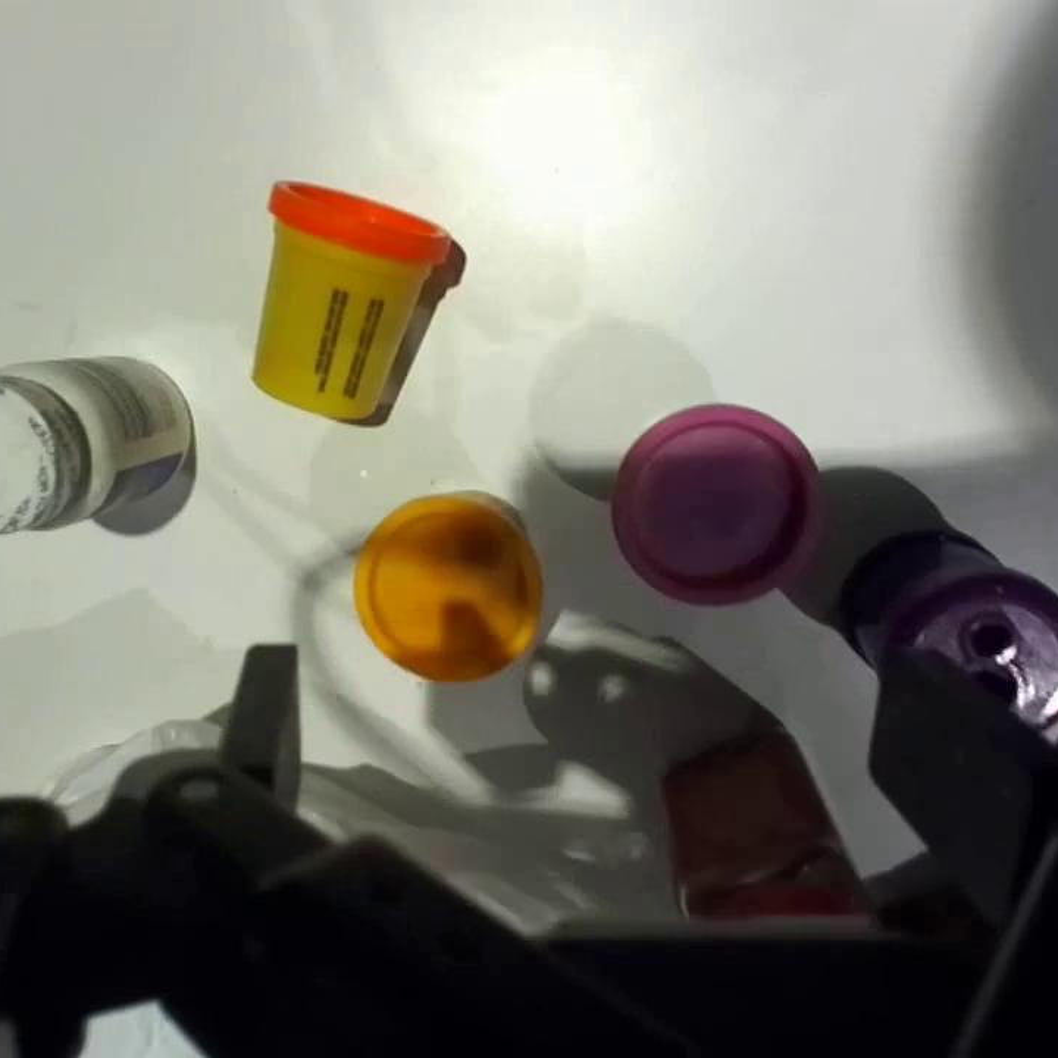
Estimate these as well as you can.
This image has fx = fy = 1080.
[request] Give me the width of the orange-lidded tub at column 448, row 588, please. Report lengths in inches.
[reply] Around 2.0 inches across.
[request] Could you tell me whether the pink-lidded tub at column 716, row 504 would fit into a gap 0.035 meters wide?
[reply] Nope
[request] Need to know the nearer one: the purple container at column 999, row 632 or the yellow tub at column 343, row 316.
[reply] Should be the purple container.
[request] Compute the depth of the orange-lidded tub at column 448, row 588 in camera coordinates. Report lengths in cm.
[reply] Somewhere near 28.9 centimeters.
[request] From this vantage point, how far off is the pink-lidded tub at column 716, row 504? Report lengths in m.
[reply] Estimated at 0.280 meters.
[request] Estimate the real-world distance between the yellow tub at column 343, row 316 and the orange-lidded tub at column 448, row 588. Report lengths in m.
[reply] roughly 0.079 meters
